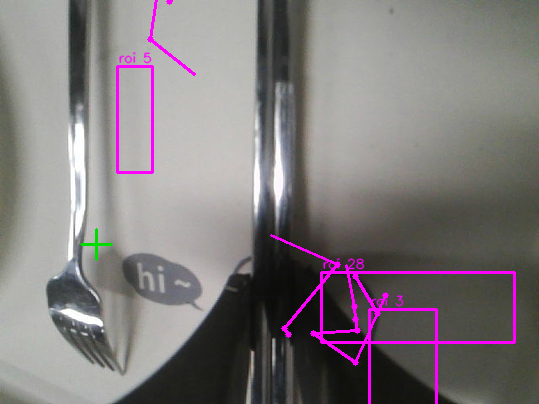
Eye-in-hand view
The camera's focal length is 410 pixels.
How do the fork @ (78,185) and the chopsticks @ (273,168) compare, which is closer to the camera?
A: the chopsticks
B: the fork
A: the chopsticks
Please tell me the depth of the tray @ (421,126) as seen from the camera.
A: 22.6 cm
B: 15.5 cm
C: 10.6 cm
C: 10.6 cm
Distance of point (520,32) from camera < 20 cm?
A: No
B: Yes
B: Yes
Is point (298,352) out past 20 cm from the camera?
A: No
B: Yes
A: No
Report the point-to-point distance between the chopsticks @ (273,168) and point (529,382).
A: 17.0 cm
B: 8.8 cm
B: 8.8 cm
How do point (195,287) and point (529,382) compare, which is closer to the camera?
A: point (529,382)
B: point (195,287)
A: point (529,382)
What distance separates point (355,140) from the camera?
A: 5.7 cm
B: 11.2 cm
B: 11.2 cm
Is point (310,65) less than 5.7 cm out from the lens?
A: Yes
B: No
B: No
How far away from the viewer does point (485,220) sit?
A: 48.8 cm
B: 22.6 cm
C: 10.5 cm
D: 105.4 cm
C: 10.5 cm
